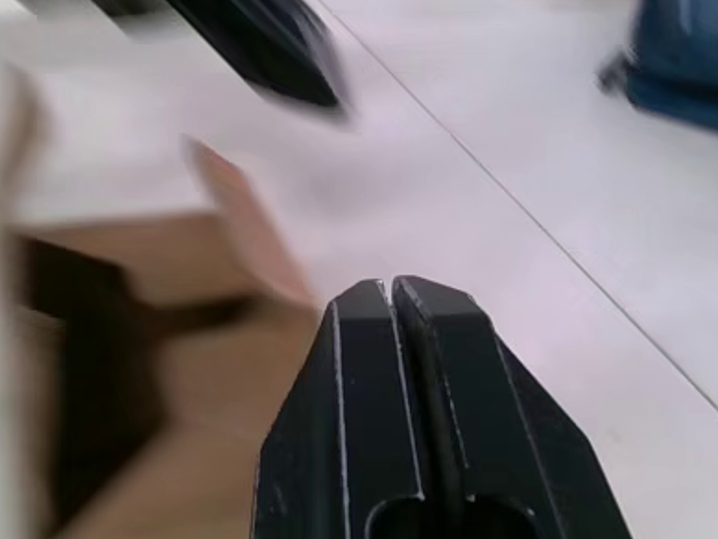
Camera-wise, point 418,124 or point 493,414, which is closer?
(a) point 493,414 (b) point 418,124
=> a
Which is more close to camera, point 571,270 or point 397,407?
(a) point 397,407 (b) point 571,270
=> a
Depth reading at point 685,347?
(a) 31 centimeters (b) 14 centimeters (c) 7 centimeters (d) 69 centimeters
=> a
